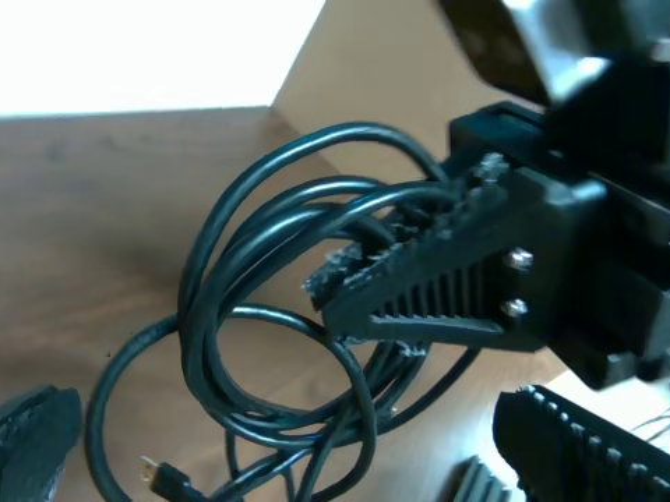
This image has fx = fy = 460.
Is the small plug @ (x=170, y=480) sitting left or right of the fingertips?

Easy: left.

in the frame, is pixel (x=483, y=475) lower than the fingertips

Yes.

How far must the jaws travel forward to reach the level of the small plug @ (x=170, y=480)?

About 59 mm.

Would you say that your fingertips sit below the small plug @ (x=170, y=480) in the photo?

No.

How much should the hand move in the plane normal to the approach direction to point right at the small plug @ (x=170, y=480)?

Move the gripper 51 mm to the left and 101 mm down.

